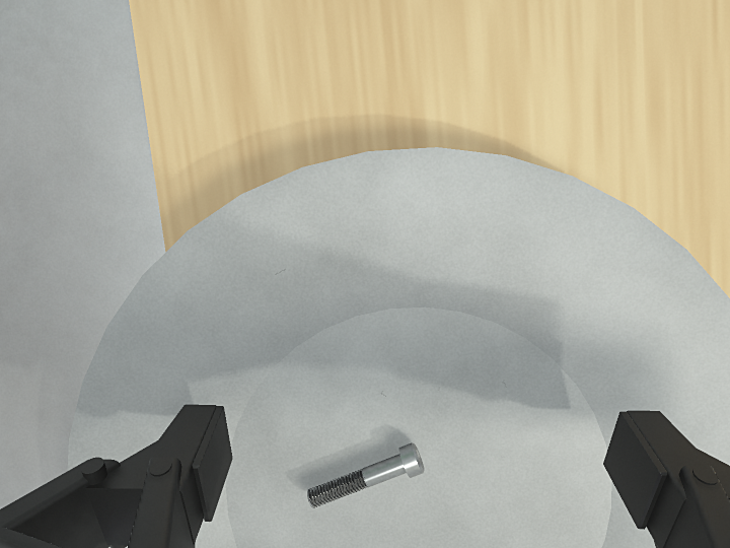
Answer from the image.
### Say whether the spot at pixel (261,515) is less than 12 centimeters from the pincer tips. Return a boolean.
true

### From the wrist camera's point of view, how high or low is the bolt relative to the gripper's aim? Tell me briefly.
I'd say 2.2 centimeters down.

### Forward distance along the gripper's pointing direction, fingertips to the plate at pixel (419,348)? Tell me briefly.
Approximately 2.4 centimeters.

